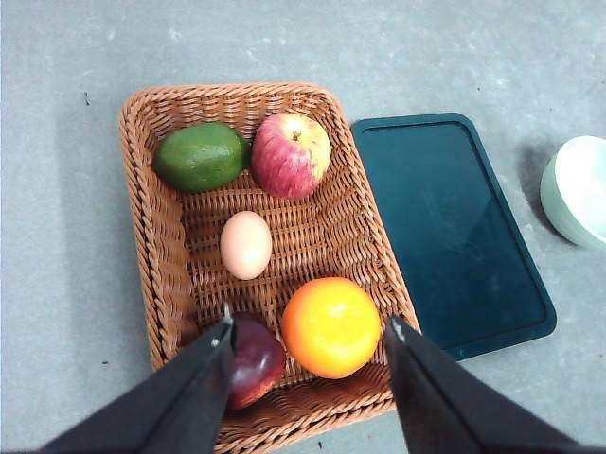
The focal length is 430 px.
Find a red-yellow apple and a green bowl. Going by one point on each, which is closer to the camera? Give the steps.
Red-yellow apple: at (291, 147), depth ≈ 35.9 cm
Green bowl: at (573, 182), depth ≈ 53.8 cm
Compare the depths: 35.9 < 53.8
Answer: red-yellow apple
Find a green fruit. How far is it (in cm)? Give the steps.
Position in the image: (201, 156)
Edges: (154, 170), (248, 144)
Span in pixels = √((248 − 154)² + (170 − 144)²) = 98 px
True span ≈ 8.3 cm
Distance from the camera = focal length × true span / span in pixels = 430 × 8.3 / 98 = 36.4 cm
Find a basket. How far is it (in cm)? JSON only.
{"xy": [329, 232], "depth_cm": 41.0}
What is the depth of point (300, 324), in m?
0.322
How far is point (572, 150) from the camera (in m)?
0.518
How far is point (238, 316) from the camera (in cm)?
31.4
